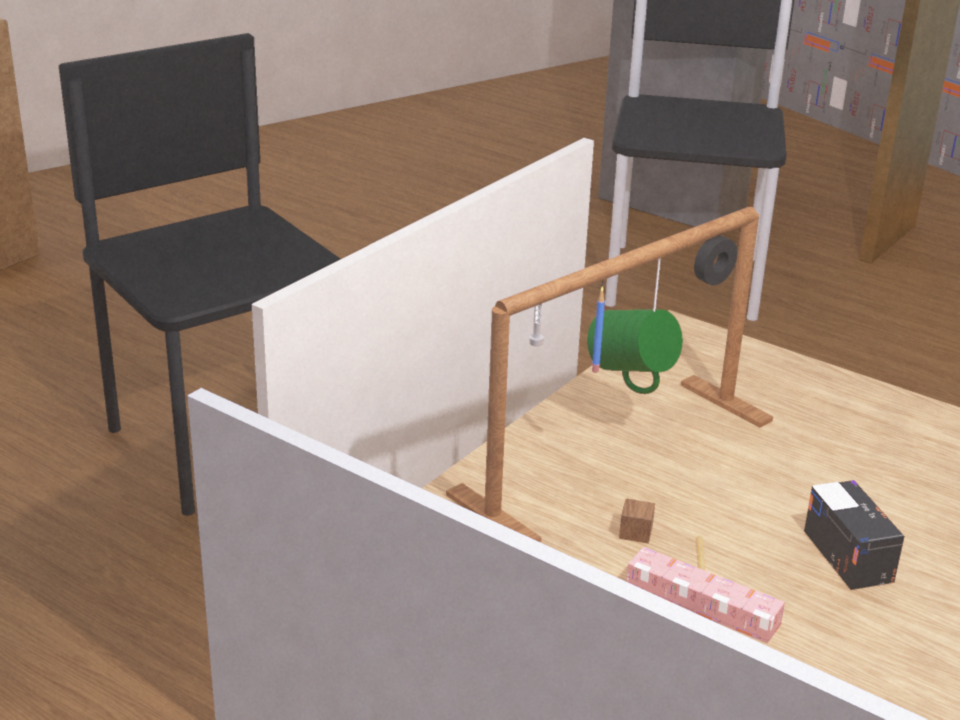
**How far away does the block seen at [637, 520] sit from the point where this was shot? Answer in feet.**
6.0 feet

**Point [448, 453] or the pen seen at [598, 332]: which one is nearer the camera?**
The pen seen at [598, 332]

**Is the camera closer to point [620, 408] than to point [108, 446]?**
Yes

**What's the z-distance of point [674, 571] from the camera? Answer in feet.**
5.7 feet

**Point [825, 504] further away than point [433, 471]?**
No

